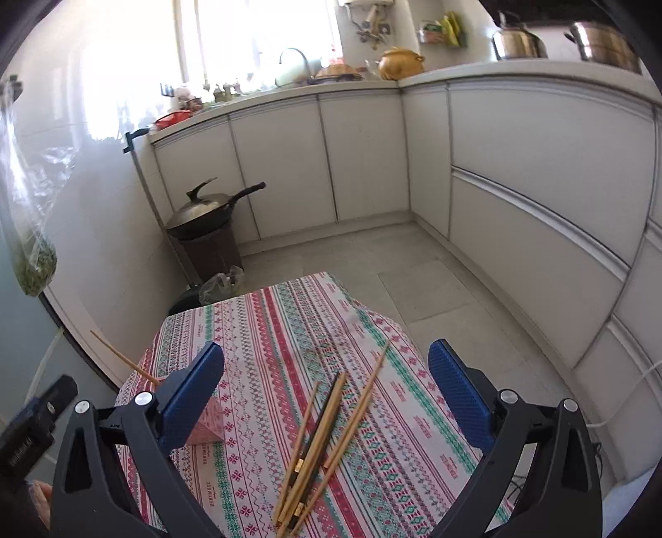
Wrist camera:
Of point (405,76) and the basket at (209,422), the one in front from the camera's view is the basket at (209,422).
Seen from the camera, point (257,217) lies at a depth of 120.4 cm.
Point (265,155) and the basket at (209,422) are 106.6 cm apart.
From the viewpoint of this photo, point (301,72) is 113.3 cm away.
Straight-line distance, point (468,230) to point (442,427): 76.1 cm.
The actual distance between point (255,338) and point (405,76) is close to 118.6 cm.
